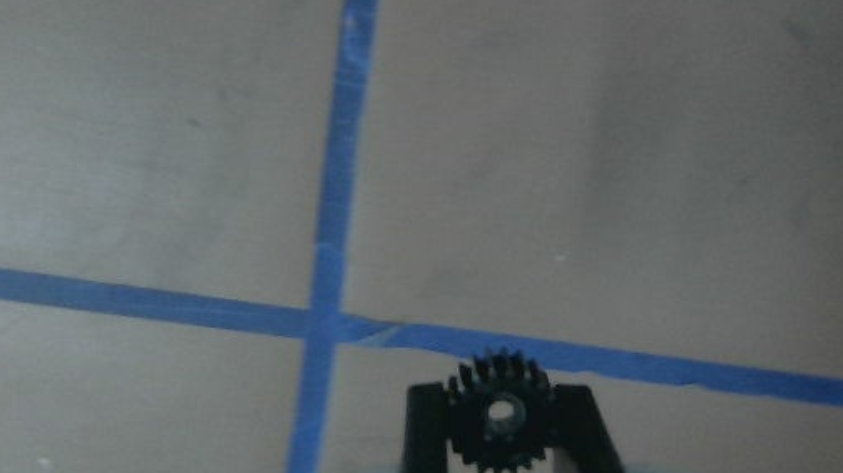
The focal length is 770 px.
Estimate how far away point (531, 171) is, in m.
0.238
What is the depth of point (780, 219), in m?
0.246
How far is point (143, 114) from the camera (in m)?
0.229
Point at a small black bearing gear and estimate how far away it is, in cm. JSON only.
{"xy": [502, 395], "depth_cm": 14.6}
